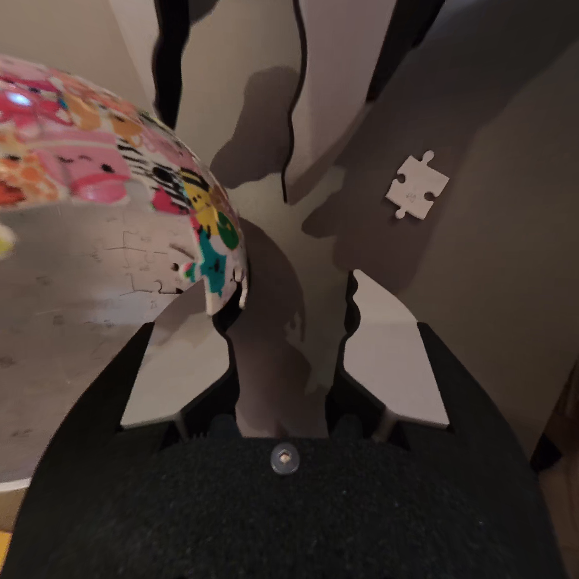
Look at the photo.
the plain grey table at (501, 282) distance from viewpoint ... 143 mm
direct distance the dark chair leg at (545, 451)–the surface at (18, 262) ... 294 mm
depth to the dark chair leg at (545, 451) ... 152 mm
